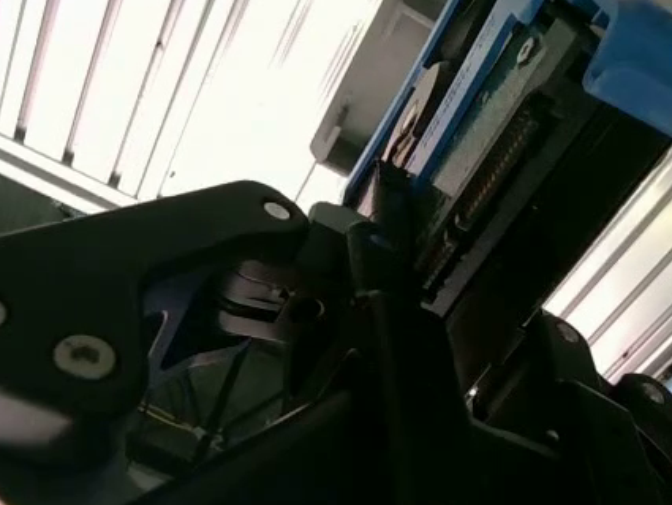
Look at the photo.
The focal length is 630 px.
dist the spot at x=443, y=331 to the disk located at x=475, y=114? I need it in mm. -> 60 millimeters
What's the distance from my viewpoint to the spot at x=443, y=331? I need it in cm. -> 9.5 centimeters
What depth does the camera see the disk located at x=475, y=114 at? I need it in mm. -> 136 millimeters
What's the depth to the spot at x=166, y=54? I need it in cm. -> 48.8 centimeters
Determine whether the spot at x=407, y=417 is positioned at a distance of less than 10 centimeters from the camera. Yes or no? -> yes
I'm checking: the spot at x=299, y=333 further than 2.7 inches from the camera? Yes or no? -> yes
